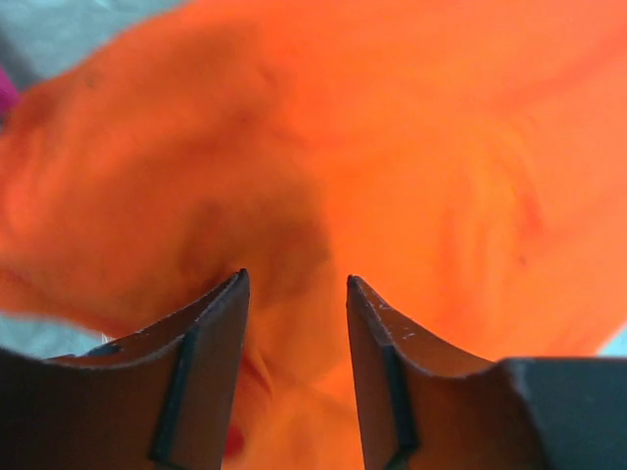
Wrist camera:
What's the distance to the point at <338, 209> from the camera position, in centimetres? About 17.2 centimetres.
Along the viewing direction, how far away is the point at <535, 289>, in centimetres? About 24.2 centimetres.
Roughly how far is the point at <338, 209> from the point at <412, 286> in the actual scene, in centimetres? About 6.3 centimetres.
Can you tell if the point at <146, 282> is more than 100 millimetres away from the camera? Yes.
